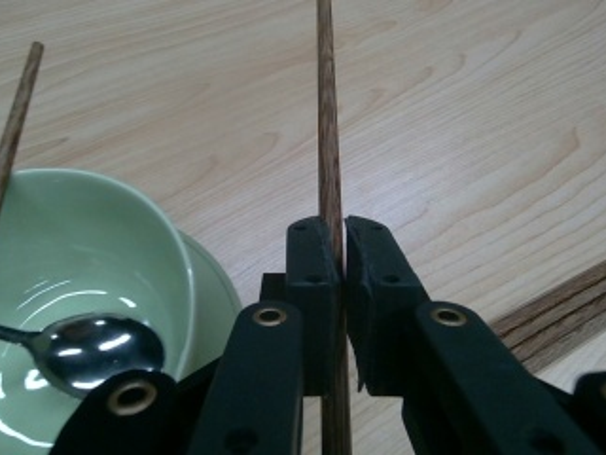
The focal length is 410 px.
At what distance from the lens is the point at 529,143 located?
0.28m

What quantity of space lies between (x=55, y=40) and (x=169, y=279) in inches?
9.53

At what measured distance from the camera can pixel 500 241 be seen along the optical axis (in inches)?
9.30

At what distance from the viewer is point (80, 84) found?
275mm

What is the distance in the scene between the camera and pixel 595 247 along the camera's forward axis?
23.9 centimetres

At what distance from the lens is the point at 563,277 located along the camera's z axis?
0.746 ft

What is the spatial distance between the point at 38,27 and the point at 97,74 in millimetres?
73

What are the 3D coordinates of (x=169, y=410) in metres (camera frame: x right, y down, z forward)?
(-0.018, 0.025, 0.055)

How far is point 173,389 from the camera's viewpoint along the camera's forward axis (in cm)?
5.9

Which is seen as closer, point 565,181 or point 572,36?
point 565,181

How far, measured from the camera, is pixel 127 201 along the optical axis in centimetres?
15.6

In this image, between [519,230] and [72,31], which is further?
[72,31]

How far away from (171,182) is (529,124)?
0.793 ft

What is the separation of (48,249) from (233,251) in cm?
8.7

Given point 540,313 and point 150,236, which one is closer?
point 150,236

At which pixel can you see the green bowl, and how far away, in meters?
(82, 236), 0.175 meters

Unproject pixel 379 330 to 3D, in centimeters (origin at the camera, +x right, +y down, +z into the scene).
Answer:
(1.5, 2.0, 7.9)

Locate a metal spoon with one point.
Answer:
[95, 347]

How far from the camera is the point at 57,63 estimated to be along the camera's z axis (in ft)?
0.93

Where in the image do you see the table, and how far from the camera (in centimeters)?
(506,114), 28.8 centimeters
